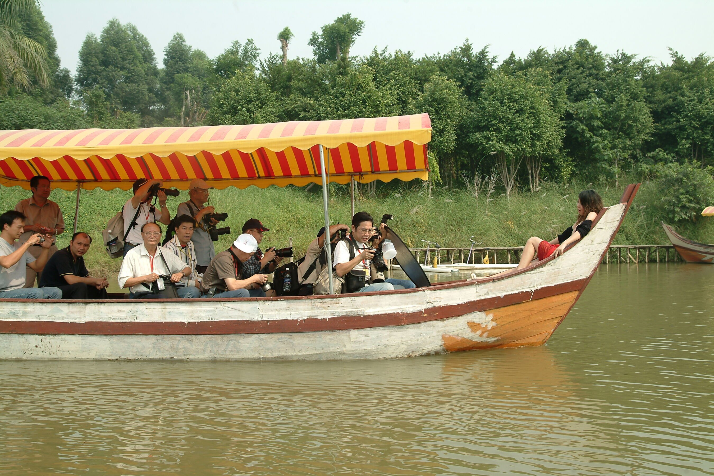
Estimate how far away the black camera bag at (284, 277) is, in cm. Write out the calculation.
Endpoints: (291, 262), (291, 295)
Physical size ≈ 35.1 cm
Apparent size = 295 − 262 = 33 px
Focal length ≈ 580 px
Distance = focal length × physical size / apparent size = 580 × 35.1 / 33 = 616.9 cm
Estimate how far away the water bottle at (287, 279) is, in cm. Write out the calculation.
Endpoints: (287, 270), (287, 291)
Physical size ≈ 21.9 cm
Apparent size = 291 − 270 = 21 px
Distance = focal length × physical size / apparent size = 580 × 21.9 / 21 = 604.9 cm
